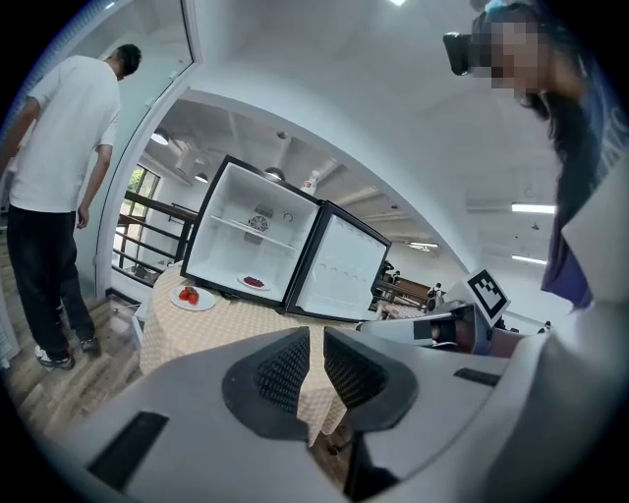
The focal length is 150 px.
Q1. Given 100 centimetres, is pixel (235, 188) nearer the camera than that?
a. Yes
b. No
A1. a

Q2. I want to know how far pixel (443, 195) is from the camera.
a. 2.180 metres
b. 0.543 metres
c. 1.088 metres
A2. a

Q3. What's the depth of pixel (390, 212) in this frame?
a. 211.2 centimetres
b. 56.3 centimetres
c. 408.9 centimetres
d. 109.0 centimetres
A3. c

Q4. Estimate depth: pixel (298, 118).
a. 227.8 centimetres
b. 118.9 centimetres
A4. b

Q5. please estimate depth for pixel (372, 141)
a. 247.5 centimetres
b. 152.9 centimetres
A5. b

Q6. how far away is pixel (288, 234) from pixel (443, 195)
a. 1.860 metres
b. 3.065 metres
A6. b

